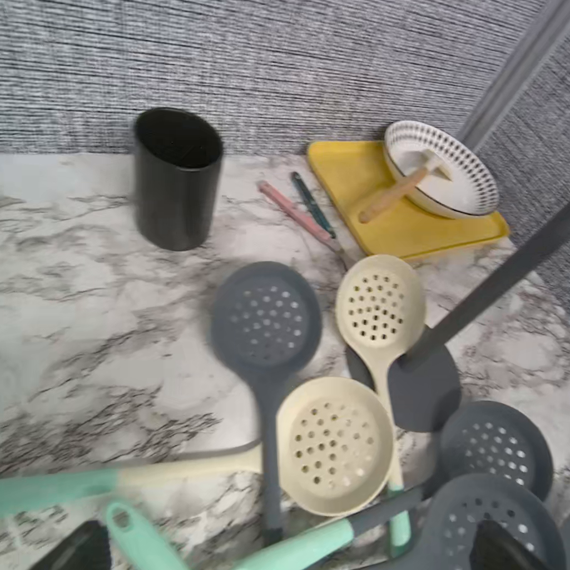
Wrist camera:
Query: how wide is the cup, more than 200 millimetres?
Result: nope
